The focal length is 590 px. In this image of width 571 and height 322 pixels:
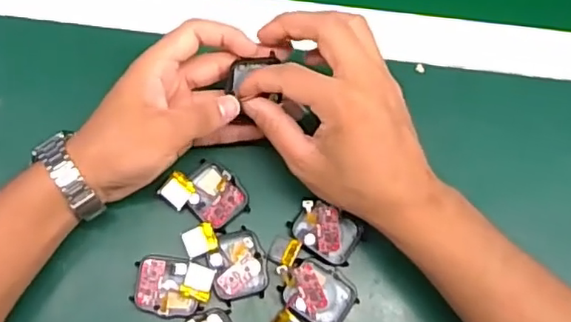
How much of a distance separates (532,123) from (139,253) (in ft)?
0.99

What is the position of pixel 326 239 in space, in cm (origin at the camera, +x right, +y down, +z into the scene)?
(2.6, 5.3, 40.1)

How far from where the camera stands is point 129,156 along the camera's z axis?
33.8cm

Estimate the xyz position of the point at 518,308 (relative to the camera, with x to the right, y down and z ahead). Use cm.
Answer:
(12.8, 8.2, 34.5)

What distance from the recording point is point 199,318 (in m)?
0.37

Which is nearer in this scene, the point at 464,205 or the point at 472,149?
the point at 464,205

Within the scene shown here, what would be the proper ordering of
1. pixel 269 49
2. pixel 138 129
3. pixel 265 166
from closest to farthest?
pixel 138 129 < pixel 269 49 < pixel 265 166

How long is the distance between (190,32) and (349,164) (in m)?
0.13

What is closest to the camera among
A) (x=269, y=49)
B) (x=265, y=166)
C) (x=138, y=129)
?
(x=138, y=129)

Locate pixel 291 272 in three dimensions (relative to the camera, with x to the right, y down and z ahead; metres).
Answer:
(0.003, 0.074, 0.390)

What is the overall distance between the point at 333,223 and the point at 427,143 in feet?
0.36

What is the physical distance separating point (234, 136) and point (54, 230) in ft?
0.44

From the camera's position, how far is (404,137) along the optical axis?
35.8cm

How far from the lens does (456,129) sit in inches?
17.98

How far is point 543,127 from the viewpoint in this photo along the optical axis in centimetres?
45.9

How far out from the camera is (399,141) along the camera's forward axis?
35.5 centimetres

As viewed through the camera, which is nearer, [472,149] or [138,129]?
[138,129]

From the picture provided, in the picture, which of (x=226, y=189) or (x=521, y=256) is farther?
(x=226, y=189)

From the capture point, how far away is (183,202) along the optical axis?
39.4 cm

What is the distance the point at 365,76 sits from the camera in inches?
13.86

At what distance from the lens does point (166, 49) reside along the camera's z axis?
1.177 ft

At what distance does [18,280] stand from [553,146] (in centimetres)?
38.5

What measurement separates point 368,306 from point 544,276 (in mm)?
107
